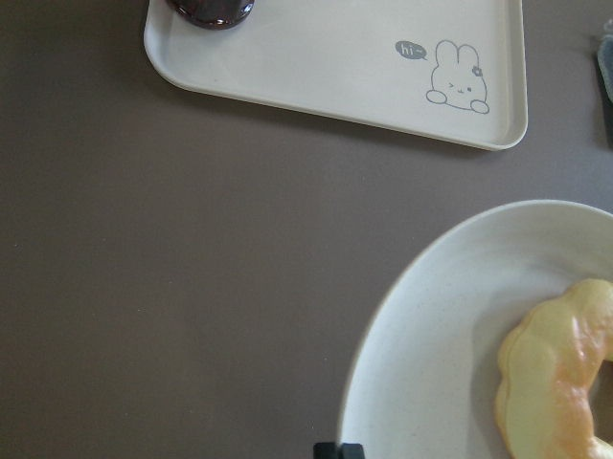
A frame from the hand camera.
Operator: What is the depth value of point (x=245, y=131), in centimeters? Answer in JSON.
Robot: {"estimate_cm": 31.9}
Operator: Is point (x=301, y=208) located more distant from the camera compared to point (x=444, y=315)? Answer in JSON.
Robot: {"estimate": true}
Operator: What's the length of the vector from point (x=245, y=131) to point (x=405, y=76), in centimeters? Answer in JSON.
Robot: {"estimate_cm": 14.3}
Operator: Is point (x=170, y=316) in excess of 60 cm from the lens? Answer in JSON.
Robot: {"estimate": false}
Operator: Depth order question: does point (x=500, y=211) come after point (x=405, y=76) going away from the camera? Answer in JSON.
Robot: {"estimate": false}
Operator: Estimate the distance that separates point (x=444, y=315) and point (x=231, y=427). I need it in centimeters. Answer in JSON.
Robot: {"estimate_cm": 16.1}
Operator: Please give distance of point (x=170, y=316) from point (x=301, y=208). I need it in centimeters. Answer in JSON.
Robot: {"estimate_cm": 11.4}
